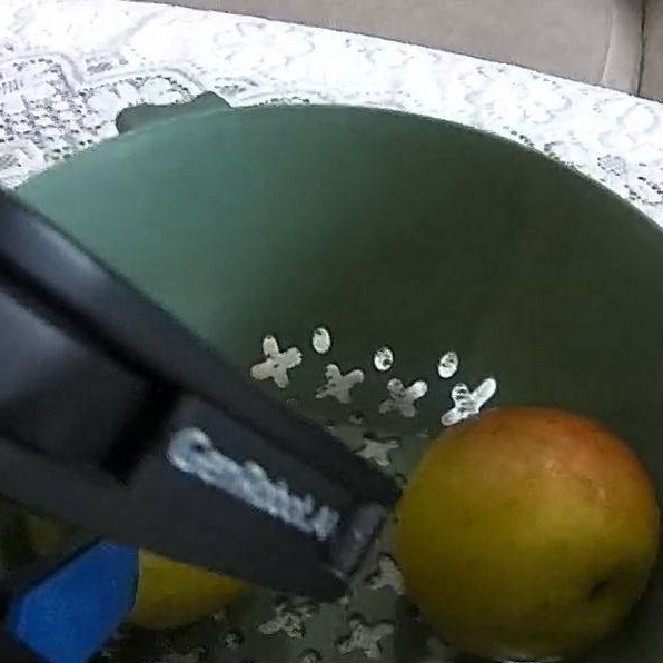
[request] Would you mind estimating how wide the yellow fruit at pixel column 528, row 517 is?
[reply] 2.4 inches
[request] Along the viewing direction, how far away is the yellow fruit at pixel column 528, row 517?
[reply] 6.8 inches
